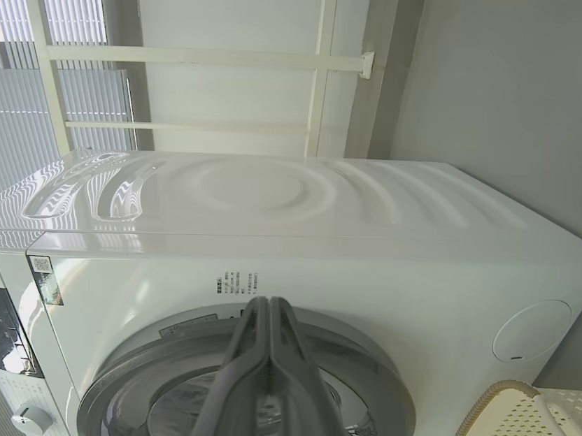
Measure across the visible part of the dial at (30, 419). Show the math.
Real size: about 4.8 cm
Opposite edges: (17, 410), (46, 430)
Size in the image = sqrt((46 - 17)^2 + (430 - 410)^2) = 35 px
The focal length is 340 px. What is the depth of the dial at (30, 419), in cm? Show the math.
Depth = focal length * real size / size in the image = 340 * 4.8 / 35 = 46.6 cm
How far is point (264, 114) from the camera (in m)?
1.12
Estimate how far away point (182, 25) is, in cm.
97.3
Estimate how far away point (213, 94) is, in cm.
108.7
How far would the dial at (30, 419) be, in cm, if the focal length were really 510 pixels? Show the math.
Depth = focal length * real size / size in the image = 510 * 4.8 / 35 = 69.9 cm
